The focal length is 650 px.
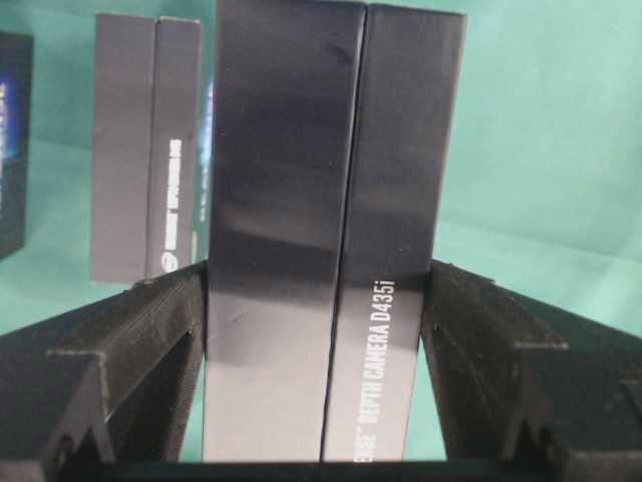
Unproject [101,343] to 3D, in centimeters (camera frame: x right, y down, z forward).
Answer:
(-3.2, 1.4, 9.6)

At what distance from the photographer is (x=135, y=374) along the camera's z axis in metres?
0.106

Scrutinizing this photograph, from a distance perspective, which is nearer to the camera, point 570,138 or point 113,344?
point 113,344

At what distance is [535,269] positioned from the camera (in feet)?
1.485

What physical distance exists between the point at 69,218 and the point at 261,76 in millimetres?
355

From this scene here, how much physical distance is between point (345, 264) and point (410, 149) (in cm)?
2.9

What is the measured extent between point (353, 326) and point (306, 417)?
27mm

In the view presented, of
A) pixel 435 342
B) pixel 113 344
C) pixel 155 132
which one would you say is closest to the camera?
pixel 113 344

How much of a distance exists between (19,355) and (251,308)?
0.065 metres

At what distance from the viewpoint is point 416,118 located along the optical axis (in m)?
0.136

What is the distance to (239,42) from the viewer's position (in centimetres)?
13.0

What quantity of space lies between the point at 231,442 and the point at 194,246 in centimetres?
22.2

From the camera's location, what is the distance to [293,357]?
0.154 meters

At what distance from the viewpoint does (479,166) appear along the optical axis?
1.434 ft

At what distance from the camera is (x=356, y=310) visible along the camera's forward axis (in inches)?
5.90

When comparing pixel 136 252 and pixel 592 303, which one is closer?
pixel 136 252

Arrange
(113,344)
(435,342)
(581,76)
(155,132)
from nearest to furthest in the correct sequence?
(113,344) → (435,342) → (155,132) → (581,76)

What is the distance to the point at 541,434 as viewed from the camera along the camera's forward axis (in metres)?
0.084

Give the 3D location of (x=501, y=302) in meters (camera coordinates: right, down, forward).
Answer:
(0.032, 0.009, 0.113)

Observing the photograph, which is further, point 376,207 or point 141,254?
point 141,254

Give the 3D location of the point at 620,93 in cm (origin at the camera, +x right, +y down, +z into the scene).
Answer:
(19.8, -10.1, 42.6)

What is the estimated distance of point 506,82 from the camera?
0.425 metres

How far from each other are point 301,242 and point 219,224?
0.018 m
